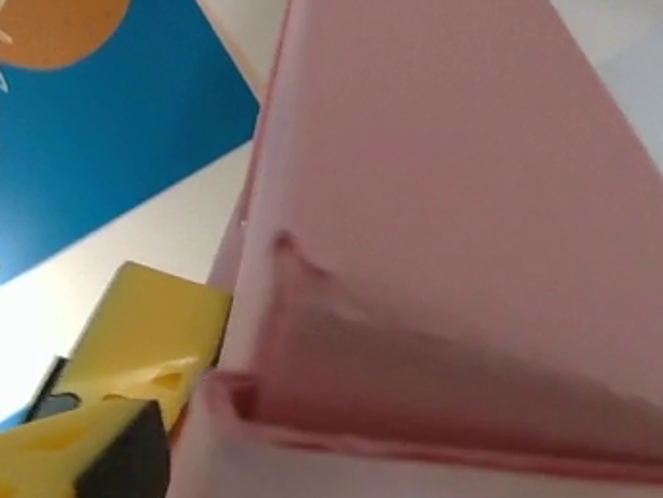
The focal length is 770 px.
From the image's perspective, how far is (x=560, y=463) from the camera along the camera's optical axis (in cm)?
5.8

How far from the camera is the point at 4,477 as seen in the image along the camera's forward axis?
77 millimetres

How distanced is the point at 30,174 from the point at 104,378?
1.859 feet

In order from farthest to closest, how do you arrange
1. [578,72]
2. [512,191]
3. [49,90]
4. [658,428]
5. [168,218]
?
[168,218], [49,90], [578,72], [512,191], [658,428]

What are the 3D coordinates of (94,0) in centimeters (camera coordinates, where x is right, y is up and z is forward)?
(-19.9, 20.9, 64.0)

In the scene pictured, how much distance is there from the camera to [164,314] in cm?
17.4

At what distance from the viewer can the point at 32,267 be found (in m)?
0.721

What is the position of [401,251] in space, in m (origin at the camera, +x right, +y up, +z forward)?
(0.006, 0.000, 0.067)

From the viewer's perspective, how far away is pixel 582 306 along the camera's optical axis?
2.63 inches

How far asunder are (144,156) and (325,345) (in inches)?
26.58

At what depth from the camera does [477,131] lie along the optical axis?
0.291 feet

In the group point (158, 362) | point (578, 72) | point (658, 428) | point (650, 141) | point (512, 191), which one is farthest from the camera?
point (650, 141)

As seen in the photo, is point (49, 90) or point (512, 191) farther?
point (49, 90)

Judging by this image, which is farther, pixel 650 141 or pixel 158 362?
pixel 650 141

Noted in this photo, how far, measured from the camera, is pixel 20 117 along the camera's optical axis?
2.181 feet

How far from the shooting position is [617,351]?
2.48 inches

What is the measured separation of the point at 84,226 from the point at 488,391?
701mm

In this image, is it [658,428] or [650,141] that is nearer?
[658,428]

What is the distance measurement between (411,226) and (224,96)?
2.148ft

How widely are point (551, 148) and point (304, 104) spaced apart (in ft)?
0.098

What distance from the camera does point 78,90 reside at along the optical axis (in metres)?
0.669

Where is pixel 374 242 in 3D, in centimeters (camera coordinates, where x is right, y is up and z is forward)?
(0.4, 0.1, 6.8)
